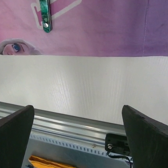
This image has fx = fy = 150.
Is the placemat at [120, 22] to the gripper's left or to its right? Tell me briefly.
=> Right, that's it.
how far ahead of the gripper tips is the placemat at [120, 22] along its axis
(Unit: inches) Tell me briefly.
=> Around 4.2 in forward.
